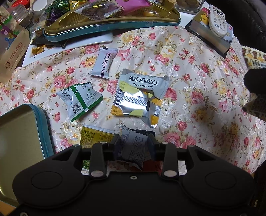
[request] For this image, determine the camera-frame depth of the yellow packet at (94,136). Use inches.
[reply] 6.7 inches from the camera.
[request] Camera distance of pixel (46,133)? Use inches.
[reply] That's 6.2 inches.
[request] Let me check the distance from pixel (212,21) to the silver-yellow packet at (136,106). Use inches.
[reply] Straight line: 9.5 inches.
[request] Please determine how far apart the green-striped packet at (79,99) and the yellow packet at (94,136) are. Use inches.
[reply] Just about 2.2 inches.
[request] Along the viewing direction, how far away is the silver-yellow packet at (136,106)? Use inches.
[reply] Looks like 6.7 inches.
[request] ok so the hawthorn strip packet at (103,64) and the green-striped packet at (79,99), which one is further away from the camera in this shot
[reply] The hawthorn strip packet is the more distant one.
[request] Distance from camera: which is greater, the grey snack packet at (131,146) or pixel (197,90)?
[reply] The more distant is pixel (197,90).
